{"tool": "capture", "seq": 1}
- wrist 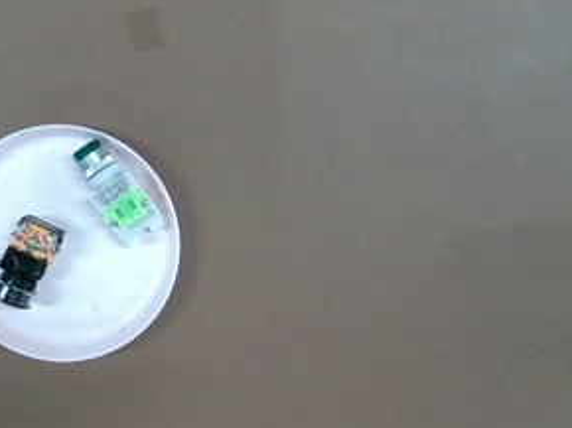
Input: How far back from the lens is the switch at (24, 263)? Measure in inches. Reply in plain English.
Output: Approximately 21.9 in.
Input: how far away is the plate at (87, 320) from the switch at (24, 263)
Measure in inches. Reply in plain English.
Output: Close to 2.8 in.
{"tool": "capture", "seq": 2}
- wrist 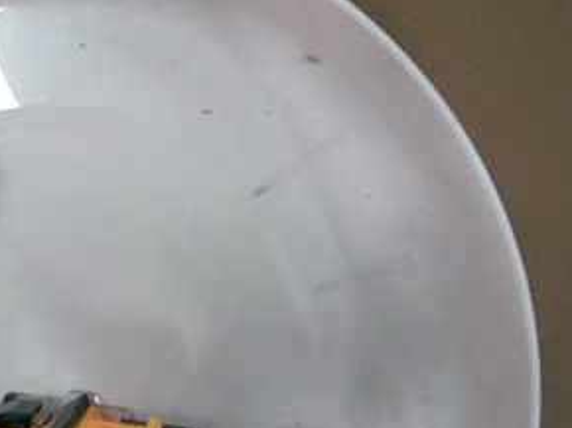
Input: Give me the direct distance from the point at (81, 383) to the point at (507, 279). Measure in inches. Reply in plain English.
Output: About 3.3 in.
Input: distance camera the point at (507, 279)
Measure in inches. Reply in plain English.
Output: 5.7 in from the camera.
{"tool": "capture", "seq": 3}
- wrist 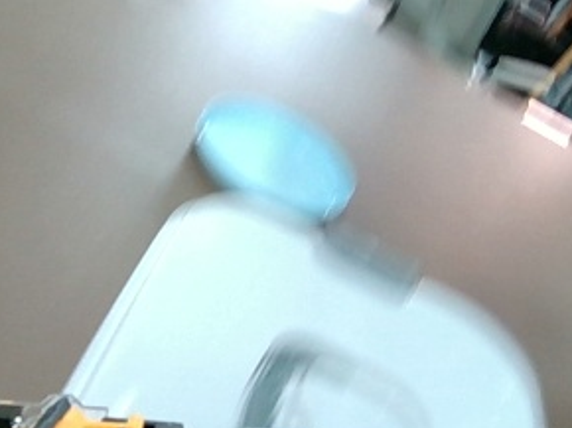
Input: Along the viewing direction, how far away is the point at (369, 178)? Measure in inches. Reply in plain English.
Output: The depth is 36.9 in.
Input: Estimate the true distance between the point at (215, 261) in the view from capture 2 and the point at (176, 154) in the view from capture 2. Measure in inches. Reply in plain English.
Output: It's about 0.9 in.
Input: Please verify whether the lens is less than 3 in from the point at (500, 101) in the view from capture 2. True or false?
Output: false
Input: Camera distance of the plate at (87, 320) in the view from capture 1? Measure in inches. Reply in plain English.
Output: The plate at (87, 320) in the view from capture 1 sits about 23.3 in away.
